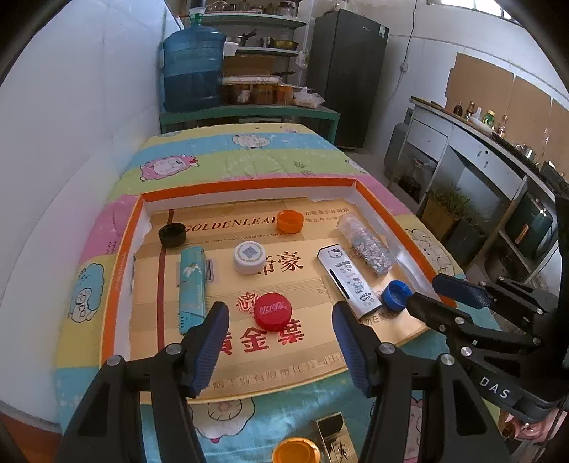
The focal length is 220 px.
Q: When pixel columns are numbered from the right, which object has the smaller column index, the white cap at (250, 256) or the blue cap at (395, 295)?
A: The blue cap.
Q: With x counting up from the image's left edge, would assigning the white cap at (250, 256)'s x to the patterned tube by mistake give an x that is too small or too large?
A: Too small.
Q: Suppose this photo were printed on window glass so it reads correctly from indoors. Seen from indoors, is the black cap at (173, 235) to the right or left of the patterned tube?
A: Left.
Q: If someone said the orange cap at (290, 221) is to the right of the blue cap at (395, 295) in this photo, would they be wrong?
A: Yes.
